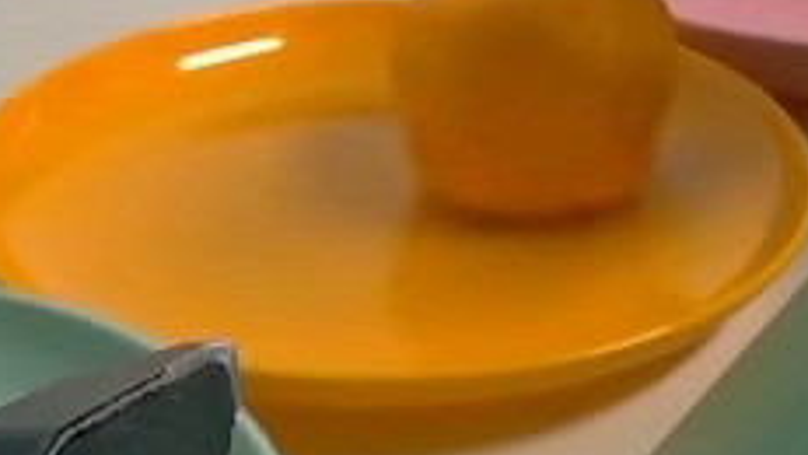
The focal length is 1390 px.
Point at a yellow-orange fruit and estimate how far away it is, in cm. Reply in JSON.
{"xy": [536, 78], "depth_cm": 30.9}
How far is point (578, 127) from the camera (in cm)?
31.4
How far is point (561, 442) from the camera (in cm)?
25.9
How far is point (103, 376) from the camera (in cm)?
8.7
